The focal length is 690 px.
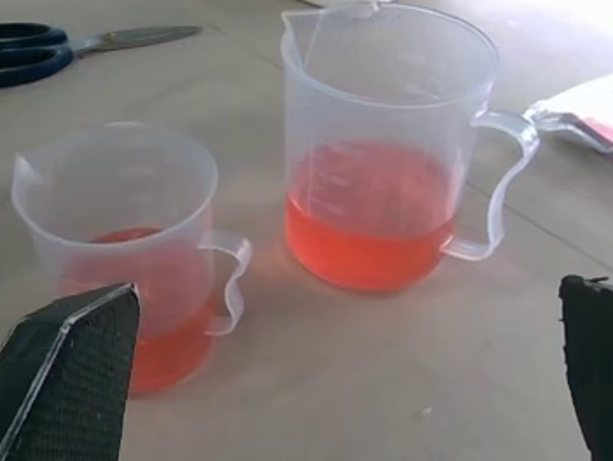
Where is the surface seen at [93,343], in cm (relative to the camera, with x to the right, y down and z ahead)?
(-2.6, 1.3, 8.0)

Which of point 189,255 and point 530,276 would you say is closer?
point 189,255

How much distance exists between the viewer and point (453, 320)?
0.344m

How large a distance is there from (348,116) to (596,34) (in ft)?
1.244

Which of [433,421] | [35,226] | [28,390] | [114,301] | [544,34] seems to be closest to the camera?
[28,390]

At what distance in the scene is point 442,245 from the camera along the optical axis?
353 millimetres

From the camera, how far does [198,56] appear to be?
0.522 metres

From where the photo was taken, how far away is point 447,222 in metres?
0.343

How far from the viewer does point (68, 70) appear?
19.62 inches

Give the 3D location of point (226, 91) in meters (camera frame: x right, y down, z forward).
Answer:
(-0.058, -0.098, 0.487)

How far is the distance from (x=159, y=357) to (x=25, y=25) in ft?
1.129

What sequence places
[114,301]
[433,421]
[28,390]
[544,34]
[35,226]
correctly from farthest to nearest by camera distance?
[544,34] > [433,421] > [35,226] > [114,301] > [28,390]

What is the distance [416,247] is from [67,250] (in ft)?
0.556

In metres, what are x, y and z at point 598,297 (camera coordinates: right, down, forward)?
(0.038, 0.009, 0.092)

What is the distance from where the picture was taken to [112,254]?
0.237 meters

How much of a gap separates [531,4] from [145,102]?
36.7cm

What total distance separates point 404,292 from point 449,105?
0.340 ft

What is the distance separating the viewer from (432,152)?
1.018 ft

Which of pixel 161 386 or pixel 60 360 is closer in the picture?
pixel 60 360

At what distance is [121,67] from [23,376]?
18.56 inches

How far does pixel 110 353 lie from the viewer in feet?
0.286

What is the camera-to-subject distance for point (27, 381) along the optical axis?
0.216ft

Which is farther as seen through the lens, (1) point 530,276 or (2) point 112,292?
(1) point 530,276
